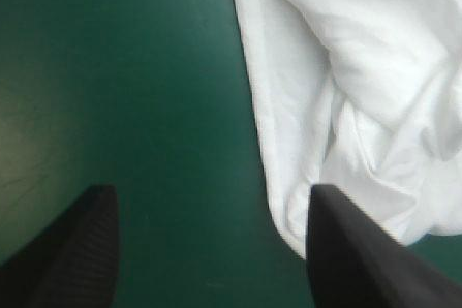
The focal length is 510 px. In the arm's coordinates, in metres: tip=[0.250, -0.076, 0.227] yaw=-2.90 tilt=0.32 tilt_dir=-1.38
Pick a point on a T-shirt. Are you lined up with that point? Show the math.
T-shirt: at (380, 39)
Spot straight below the gripper: (210, 133)
Error right in the image ~ 0.082 m
Error up in the image ~ 0.046 m
Image right, in the arm's axes = (cos(yaw), sin(yaw)) = (cos(-2.90), sin(-2.90)) = (-0.971, -0.239)
Image up, in the arm's axes = (-sin(yaw), cos(yaw)) = (0.239, -0.971)
Move = error right * image right + error up * image up = 0.082 * (-0.971, -0.239) + 0.046 * (0.239, -0.971) = (-0.069, -0.064) m
Goal = tip + move = (0.250, -0.076) + (-0.069, -0.064) = (0.181, -0.140) m
Distance to move = sqrt((-0.069)**2 + (-0.064)**2) = 0.094 m
Lined up (within 0.02 m)? 0.094 >= 0.02, so no
